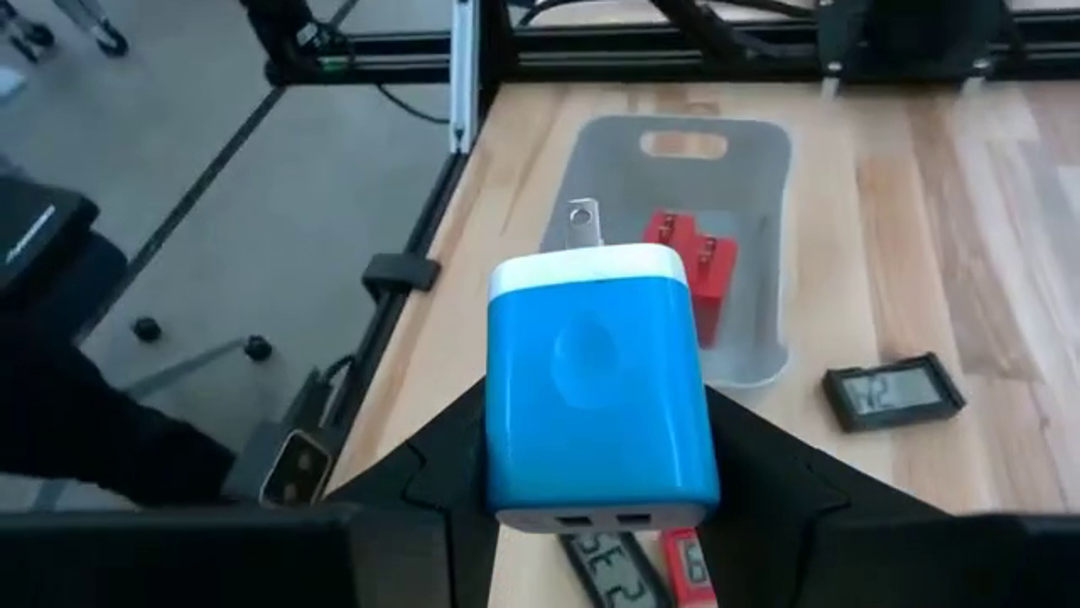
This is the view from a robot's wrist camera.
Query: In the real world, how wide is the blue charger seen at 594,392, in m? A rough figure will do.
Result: 0.03 meters
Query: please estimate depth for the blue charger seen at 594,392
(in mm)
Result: 78 millimeters
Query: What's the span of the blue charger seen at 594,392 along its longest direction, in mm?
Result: 45 millimeters
